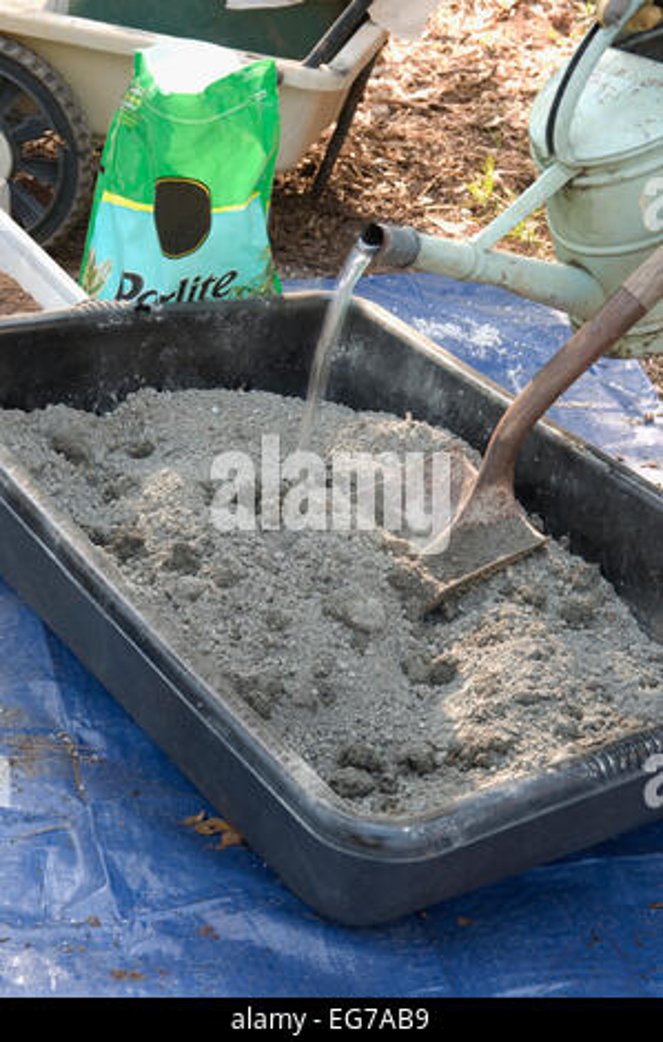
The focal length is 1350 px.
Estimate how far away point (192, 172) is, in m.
1.976
